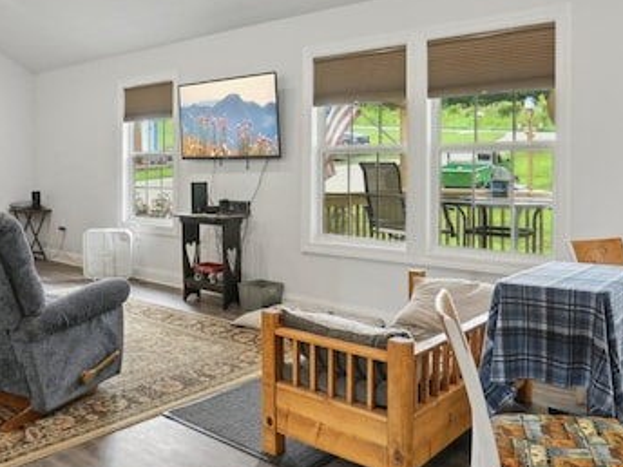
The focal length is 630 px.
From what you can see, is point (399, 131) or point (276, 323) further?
point (399, 131)

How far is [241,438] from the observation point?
9.40ft

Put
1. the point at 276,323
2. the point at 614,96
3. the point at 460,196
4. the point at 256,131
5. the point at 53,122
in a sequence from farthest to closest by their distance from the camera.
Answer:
the point at 53,122 > the point at 256,131 > the point at 460,196 > the point at 614,96 > the point at 276,323

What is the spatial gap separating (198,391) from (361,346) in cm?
135

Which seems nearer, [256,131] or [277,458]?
[277,458]

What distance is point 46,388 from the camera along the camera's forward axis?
284 cm

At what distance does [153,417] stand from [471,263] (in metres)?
2.35

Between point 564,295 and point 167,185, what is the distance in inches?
203

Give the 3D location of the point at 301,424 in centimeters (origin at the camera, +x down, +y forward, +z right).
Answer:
(76, 260, -5)

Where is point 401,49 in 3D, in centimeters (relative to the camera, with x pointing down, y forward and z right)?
(-134, 460, 64)

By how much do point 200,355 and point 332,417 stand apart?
172 centimetres

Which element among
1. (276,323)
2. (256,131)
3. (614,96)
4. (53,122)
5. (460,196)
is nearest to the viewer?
(276,323)

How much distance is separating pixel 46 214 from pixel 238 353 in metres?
5.00

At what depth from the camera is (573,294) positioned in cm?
222

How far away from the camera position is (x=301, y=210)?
525 centimetres

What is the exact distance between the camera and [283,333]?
2626 mm

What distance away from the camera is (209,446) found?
9.18ft

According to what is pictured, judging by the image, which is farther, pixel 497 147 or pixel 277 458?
pixel 497 147

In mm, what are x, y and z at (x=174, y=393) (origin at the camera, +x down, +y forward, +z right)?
(850, 3372, -736)

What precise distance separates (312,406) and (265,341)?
0.32 meters

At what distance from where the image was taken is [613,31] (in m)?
3.71

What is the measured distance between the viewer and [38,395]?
2.84 meters

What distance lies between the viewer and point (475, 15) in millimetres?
4187
